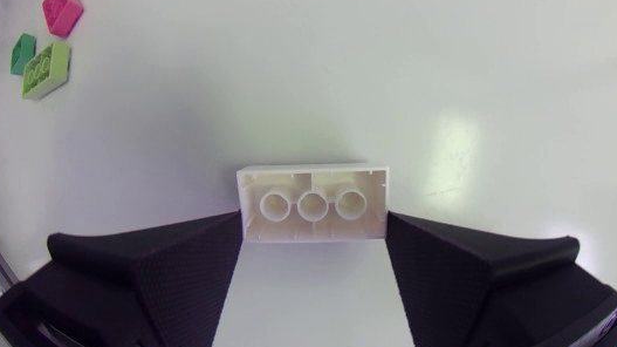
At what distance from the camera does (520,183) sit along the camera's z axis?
127 millimetres

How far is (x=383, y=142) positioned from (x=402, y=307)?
0.330 feet

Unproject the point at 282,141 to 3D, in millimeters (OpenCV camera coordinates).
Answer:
(-13, -16, 133)

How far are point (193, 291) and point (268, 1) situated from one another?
0.463 feet

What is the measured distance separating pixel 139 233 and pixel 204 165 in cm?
7.4

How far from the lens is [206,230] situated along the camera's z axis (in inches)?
3.25

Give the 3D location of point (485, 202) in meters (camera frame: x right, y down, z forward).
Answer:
(0.102, 0.019, 0.130)

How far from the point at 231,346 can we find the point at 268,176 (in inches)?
5.12

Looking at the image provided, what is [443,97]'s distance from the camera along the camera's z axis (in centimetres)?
12.4

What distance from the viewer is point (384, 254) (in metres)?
0.137

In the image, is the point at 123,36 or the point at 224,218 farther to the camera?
the point at 123,36

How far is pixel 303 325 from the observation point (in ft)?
0.480

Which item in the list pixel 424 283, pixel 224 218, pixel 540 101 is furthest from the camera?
pixel 540 101

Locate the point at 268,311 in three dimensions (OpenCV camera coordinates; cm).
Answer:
(-2.5, 8.4, 14.6)

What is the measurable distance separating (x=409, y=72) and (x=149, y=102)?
0.149 metres

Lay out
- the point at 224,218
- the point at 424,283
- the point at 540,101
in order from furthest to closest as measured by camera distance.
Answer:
1. the point at 540,101
2. the point at 224,218
3. the point at 424,283

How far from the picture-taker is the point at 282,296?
0.144 meters

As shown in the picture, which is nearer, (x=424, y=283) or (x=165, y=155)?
(x=424, y=283)

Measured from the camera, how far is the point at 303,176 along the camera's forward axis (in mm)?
119

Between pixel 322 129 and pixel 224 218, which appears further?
pixel 322 129

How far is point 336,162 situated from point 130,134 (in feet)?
0.414

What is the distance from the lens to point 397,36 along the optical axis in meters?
0.122

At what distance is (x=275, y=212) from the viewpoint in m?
0.119
